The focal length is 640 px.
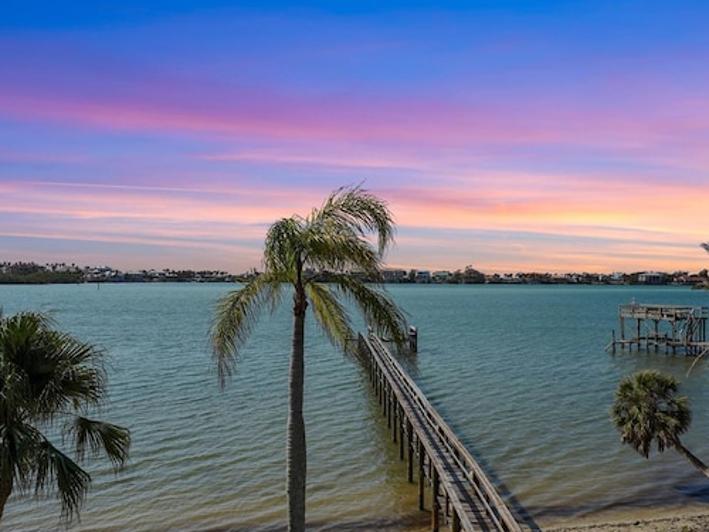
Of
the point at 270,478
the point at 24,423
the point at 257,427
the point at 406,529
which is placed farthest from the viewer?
the point at 257,427

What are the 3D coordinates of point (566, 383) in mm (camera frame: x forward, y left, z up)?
(40321, -13561, -7535)

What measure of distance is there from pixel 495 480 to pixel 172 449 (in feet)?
41.4

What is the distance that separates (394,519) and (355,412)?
1375 cm

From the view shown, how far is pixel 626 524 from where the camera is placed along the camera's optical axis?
17.9 meters

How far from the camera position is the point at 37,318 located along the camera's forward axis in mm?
8884

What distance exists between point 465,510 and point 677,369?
38.8 metres

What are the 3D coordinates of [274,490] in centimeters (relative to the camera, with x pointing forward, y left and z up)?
(2079, 260, -730)

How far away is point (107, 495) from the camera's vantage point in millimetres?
20435

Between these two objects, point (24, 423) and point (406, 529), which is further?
point (406, 529)

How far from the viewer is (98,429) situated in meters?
9.32

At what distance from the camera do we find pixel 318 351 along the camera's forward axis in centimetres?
5477

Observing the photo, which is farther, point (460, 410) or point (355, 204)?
point (460, 410)

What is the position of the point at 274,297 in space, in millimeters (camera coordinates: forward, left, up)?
(10348, 1290, -506)

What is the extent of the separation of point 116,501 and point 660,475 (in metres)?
18.2

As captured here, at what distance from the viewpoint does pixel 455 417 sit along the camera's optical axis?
100ft

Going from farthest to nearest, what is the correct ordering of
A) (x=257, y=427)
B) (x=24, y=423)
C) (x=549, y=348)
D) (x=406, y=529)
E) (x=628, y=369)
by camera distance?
(x=549, y=348)
(x=628, y=369)
(x=257, y=427)
(x=406, y=529)
(x=24, y=423)

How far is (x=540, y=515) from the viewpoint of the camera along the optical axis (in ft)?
61.2

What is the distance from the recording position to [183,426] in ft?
94.1

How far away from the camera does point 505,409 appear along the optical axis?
106 ft

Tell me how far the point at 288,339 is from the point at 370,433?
1554 inches

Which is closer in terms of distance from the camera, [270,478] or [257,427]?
[270,478]

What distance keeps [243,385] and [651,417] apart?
85.3 ft
